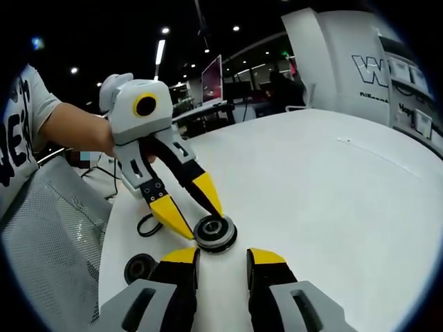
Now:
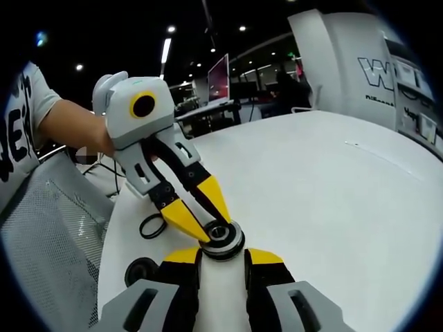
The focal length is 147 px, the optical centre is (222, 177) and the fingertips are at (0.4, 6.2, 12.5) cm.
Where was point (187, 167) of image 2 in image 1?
[183, 165]
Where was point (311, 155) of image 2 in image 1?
[304, 153]
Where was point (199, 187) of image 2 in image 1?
[195, 182]
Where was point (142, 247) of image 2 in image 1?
[140, 245]
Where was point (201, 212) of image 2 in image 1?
[196, 207]
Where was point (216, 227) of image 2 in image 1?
[210, 221]
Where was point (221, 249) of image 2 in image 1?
[214, 242]
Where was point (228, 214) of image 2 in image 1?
[221, 209]
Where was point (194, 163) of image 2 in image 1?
[190, 161]
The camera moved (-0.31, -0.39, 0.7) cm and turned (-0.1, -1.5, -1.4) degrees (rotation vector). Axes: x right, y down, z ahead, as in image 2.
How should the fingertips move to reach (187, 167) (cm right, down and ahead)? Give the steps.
Same point in image 1: (183, 165)
Lens distortion: small
Without the rotation = (183, 165) rotated by (0.1, 1.5, 1.4) degrees = (187, 164)
Shift in y = 164 − 167 = -3 px, too small to triangulate
Depth ≈ 14.1 cm
Right of the camera ≈ -3.5 cm
Down from the camera ≈ -0.9 cm
From the fingertips = (right, down, depth) − fingertips = (-3.5, -0.9, 14.1) − (0.4, 6.2, 12.5) = (-3.9, -7.1, 1.6) cm
Would closing now pinch that exact spot? no
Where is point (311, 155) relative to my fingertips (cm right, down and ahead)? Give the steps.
Same point in image 1: (304, 153)
Lens distortion: too large to triangulate
Depth ≈ 26.2 cm
Right of the camera ≈ 18.3 cm
Down from the camera ≈ -4.5 cm
From the fingertips = (right, down, depth) − fingertips = (18.3, -4.5, 26.2) − (0.4, 6.2, 12.5) = (17.9, -10.7, 13.7) cm
Would closing now pinch that exact spot? no
